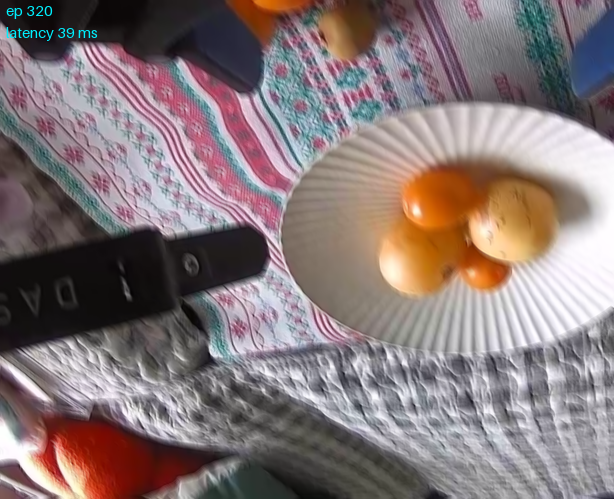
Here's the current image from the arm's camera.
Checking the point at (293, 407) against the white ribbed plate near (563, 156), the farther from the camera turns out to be the point at (293, 407).
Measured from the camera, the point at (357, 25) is 198 mm away.
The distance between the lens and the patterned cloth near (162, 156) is 299 mm.
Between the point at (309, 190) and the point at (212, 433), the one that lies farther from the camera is the point at (212, 433).
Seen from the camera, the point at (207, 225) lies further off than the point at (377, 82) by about 110 mm.
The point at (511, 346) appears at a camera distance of 328 mm.
